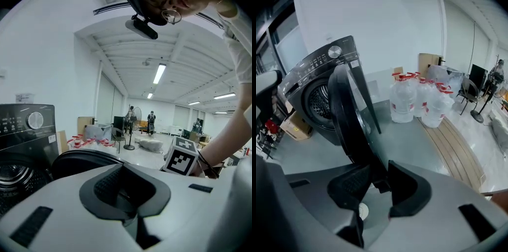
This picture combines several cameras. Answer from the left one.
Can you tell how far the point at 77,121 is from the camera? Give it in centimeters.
roughly 140 centimeters
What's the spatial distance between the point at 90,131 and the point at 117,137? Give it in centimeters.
roughly 97 centimeters
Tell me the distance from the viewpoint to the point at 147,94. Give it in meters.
roughly 5.02 meters
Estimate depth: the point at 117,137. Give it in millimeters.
roughly 2368 millimeters
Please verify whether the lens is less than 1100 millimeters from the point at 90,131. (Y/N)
N
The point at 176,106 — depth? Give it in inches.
roughly 202 inches
